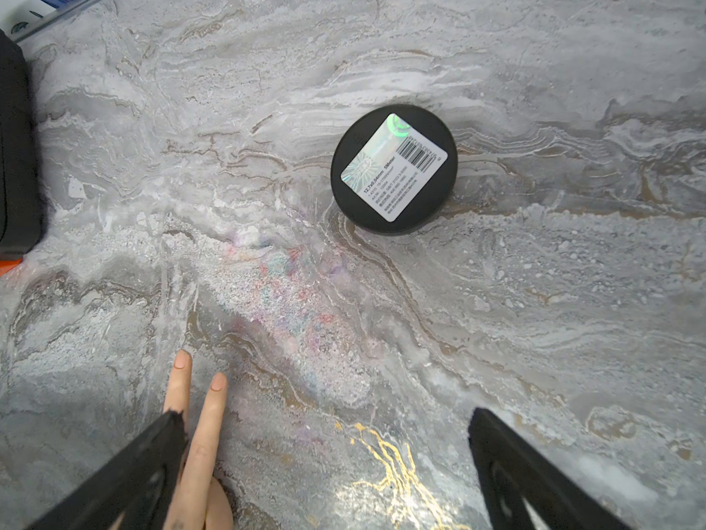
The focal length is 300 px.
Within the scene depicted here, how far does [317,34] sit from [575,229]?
0.243 metres

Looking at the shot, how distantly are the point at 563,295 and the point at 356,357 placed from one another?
0.134 metres

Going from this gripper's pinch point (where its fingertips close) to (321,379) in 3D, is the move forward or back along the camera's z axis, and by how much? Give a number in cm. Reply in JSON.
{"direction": "forward", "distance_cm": 12.0}

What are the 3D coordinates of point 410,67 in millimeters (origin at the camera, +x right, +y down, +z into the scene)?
(44, -142, 230)

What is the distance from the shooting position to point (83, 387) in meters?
0.265

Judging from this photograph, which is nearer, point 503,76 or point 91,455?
point 503,76

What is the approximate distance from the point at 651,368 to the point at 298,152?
260 mm

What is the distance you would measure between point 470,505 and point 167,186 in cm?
33.3

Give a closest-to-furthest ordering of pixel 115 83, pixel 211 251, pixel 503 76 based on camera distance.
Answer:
pixel 503 76, pixel 211 251, pixel 115 83

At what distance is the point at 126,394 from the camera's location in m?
0.253

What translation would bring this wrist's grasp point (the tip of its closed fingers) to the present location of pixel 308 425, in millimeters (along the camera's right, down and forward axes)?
(-26, 59, 118)

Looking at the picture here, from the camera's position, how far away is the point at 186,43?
28.7cm

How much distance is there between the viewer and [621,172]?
0.629ft

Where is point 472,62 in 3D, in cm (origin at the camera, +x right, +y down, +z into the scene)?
(8.6, -13.7, 22.0)

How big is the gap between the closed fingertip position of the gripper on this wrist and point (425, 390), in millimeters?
120

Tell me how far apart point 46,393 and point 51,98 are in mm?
320

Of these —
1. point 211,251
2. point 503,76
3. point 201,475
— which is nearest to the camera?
point 201,475

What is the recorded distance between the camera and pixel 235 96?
0.869 feet

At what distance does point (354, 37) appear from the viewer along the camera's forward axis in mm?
244

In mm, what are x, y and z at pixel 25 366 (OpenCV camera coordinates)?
(-345, 100, 286)

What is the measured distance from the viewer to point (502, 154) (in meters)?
0.208

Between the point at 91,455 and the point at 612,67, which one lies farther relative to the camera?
the point at 91,455

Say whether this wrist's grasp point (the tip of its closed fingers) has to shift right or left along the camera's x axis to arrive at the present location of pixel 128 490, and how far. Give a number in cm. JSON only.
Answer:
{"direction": "left", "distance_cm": 4.6}

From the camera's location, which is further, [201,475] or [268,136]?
[268,136]

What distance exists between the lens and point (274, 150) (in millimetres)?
248

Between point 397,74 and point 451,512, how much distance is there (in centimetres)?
28.3

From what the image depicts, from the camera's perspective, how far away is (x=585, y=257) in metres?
0.190
